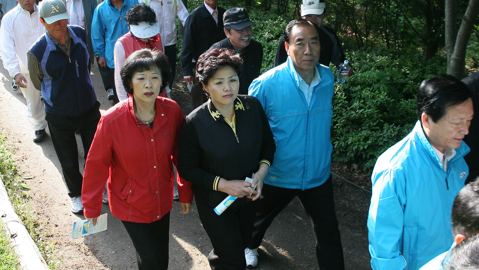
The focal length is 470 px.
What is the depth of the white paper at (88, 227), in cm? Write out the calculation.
Opposite edges: (72, 231), (107, 221)
True size ≈ 26.5 cm
Size in pixels = sqrt((107 - 72)^2 + (231 - 221)^2) = 36 px
Distance from the camera = focal length * true size / size in pixels = 470 * 26.5 / 36 = 346.0 cm
